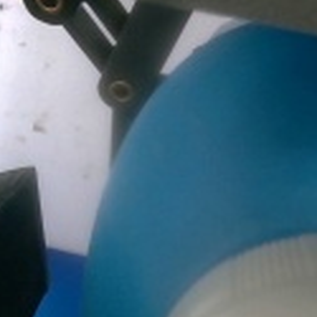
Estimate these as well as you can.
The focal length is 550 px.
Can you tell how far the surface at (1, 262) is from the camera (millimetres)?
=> 107mm
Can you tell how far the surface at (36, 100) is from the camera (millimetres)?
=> 358mm
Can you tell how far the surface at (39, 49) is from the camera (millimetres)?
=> 350mm
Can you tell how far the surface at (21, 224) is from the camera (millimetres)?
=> 115mm
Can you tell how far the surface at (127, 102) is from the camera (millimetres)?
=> 97mm
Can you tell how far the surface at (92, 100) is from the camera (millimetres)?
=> 353mm
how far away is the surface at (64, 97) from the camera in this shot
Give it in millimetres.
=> 355mm
